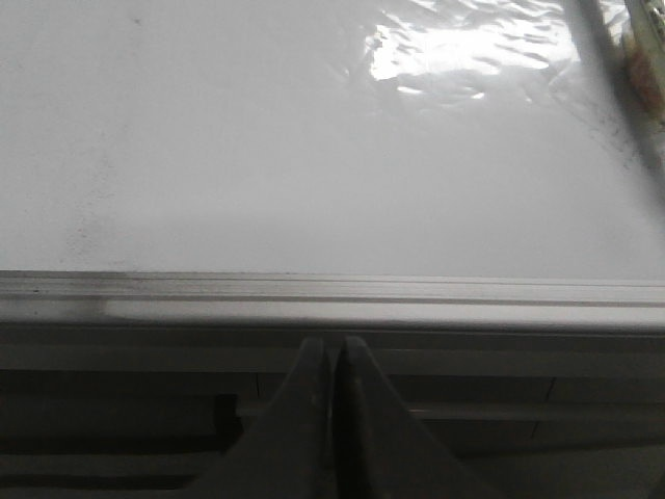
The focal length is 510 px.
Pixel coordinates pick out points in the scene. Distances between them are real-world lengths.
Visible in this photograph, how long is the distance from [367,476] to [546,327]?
140 mm

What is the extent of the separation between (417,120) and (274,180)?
6.5 centimetres

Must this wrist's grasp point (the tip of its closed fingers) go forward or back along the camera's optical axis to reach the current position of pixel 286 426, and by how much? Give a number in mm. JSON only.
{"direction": "back", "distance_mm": 40}

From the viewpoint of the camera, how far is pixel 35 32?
0.694 ft

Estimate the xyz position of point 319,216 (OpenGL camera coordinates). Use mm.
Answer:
(-5, 5, -201)

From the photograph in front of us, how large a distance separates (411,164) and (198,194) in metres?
0.086

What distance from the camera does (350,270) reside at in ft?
0.652

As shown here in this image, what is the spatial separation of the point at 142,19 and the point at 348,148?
0.333 ft

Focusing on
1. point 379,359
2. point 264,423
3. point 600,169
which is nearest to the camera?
point 264,423

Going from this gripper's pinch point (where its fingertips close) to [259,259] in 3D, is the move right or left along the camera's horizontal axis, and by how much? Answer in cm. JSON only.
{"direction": "left", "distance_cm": 2.8}

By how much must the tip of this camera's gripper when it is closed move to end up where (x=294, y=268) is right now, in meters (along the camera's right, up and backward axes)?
(-0.015, 0.018, -0.082)

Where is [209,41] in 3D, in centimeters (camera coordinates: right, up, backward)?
(-5.2, 7.8, -21.5)

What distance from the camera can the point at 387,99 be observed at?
0.715 feet

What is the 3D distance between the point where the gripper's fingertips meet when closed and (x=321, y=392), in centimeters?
2.9

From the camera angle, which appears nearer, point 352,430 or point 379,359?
point 352,430

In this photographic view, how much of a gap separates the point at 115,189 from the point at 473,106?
0.496 ft

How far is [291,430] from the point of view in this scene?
7.5cm

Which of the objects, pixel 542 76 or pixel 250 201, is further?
pixel 542 76

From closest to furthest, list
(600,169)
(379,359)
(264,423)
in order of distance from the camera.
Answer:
(264,423)
(379,359)
(600,169)

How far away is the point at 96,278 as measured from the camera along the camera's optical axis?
0.177m

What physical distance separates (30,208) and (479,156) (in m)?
0.178

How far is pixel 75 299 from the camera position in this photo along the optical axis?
17.3 cm

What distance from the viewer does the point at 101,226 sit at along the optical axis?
0.650 ft

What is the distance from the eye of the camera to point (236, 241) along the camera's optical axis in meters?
0.199

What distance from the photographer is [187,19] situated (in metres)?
0.216

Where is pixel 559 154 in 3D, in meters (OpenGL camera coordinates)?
(0.094, 0.031, -0.214)

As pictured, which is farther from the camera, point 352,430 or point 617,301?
point 617,301
